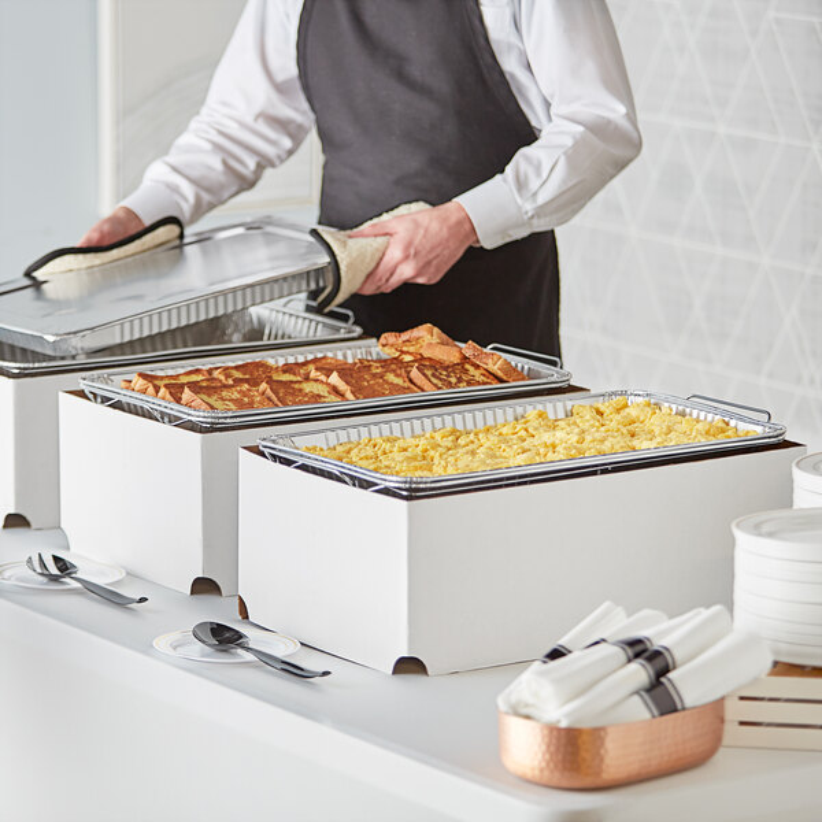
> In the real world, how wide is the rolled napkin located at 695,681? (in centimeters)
4 centimeters
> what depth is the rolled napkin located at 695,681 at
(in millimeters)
2264 millimeters
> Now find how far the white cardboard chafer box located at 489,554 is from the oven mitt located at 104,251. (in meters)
1.22 meters
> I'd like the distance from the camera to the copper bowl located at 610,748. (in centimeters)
222 centimeters
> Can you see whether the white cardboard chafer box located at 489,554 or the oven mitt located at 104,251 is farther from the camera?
The oven mitt
